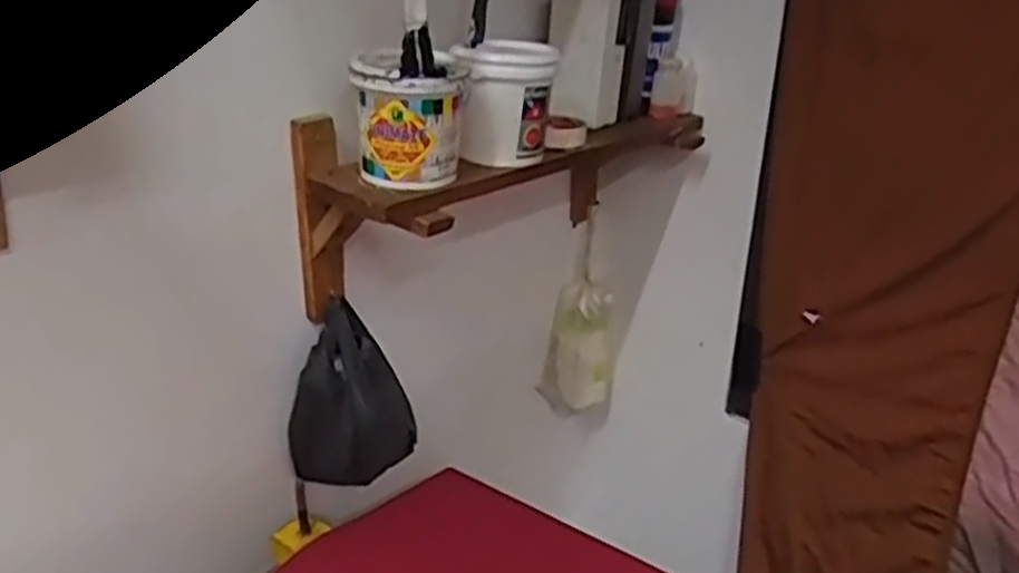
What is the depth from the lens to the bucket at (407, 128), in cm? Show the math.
Opposite edges: (398, 49), (399, 190)
True size parallel to the image plane ≈ 14.9 cm
Size in pixels = √((399 - 398)² + (190 - 49)²) = 141 px
Focal length ≈ 860 px
Depth = focal length · true size / size in pixels = 860 · 14.9 / 141 = 90.9 cm
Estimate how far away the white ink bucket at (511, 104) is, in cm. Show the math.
Opposite edges: (504, 39), (504, 168)
True size parallel to the image plane ≈ 14.5 cm
Size in pixels = 168 - 39 = 129 px
Depth = focal length · true size / size in pixels = 860 · 14.5 / 129 = 96.7 cm
